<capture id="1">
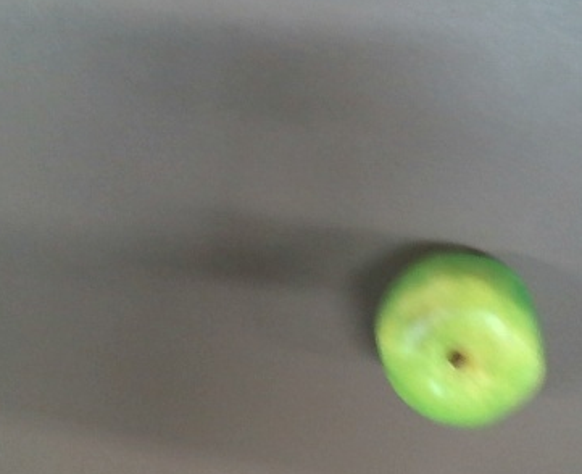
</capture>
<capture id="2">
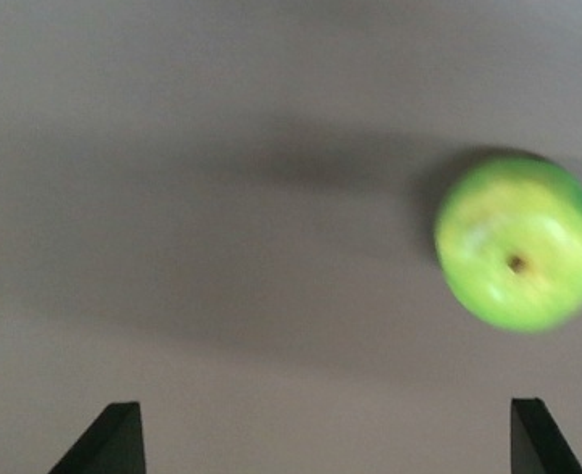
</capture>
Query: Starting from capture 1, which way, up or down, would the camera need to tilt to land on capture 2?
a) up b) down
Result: b
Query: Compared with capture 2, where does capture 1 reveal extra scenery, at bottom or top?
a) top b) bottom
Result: a
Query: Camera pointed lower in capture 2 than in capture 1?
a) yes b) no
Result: a
